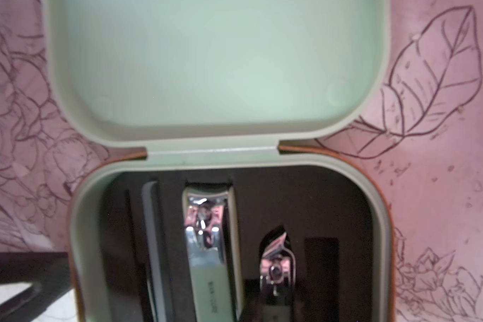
1. Based on the image, should the gripper go right or left to line up with the mint-green case at pixel (210, 59)?
Left.
2. If the goal is alignment with the small clipper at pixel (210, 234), is the correct sideways move for the gripper right or left?
Left.
3. For reaching the mint-green case at pixel (210, 59), does the small clipper go up or down in the picture?
Up.
